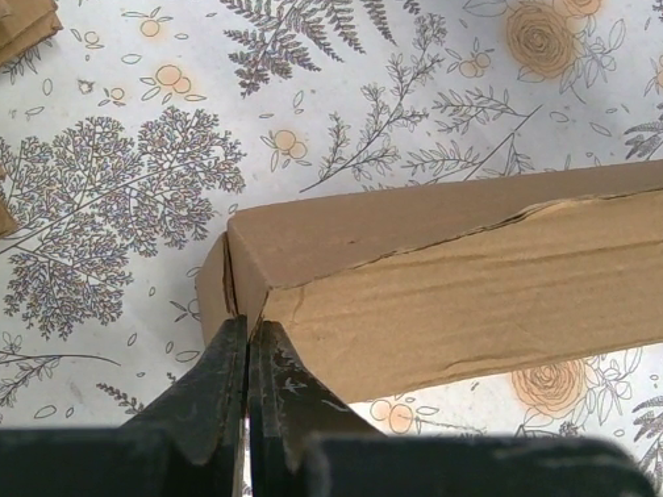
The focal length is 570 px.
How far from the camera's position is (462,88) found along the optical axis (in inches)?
11.59

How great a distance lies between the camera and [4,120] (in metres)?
0.224

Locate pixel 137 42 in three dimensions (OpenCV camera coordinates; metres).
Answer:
(-0.088, -0.093, 0.248)

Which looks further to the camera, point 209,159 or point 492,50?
point 492,50

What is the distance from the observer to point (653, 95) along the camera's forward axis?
32.9cm

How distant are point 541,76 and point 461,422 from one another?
0.182 m

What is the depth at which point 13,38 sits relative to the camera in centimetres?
20.9

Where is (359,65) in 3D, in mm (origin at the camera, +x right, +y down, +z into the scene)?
(13, -89, 279)

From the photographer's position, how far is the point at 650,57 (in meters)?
0.334

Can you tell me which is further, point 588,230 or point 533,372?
point 533,372

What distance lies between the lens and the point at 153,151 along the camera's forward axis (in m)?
0.241

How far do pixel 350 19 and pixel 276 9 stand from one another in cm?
3.7

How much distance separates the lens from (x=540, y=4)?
31.8 centimetres

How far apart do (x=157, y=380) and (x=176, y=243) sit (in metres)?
0.058

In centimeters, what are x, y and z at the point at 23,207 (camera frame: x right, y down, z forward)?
(-12.8, -1.7, 22.1)

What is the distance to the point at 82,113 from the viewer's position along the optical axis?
23.5cm

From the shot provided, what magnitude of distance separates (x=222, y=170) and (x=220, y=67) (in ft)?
0.162

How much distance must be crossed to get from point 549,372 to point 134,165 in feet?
0.702

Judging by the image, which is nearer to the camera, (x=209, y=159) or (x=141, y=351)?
(x=141, y=351)

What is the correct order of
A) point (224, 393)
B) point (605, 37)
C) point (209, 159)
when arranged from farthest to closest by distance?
1. point (605, 37)
2. point (209, 159)
3. point (224, 393)

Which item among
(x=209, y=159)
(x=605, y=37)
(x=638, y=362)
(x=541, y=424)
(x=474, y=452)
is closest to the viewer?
(x=474, y=452)

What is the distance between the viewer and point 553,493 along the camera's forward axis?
3.2cm
